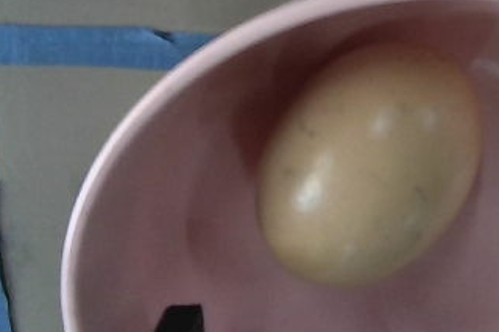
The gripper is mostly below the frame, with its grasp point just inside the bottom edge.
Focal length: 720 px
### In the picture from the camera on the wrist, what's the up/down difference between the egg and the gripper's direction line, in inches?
Approximately 1.6 inches up.

